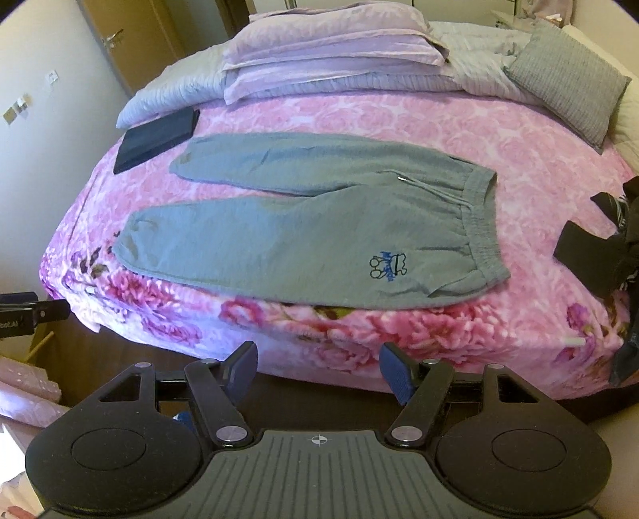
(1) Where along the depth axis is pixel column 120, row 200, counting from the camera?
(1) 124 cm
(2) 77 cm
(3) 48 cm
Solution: 2
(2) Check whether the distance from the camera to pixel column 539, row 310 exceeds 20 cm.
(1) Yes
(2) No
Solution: 1
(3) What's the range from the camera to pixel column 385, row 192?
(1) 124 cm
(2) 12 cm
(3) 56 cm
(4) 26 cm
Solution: 3
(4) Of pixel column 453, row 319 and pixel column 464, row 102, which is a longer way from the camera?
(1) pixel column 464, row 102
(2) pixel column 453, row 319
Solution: 1
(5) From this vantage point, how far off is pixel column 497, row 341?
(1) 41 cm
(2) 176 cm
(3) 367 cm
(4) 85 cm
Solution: 1
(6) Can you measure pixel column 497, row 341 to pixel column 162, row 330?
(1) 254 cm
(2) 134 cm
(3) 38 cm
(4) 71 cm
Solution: 4
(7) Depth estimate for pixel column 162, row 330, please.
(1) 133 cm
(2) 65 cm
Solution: 2
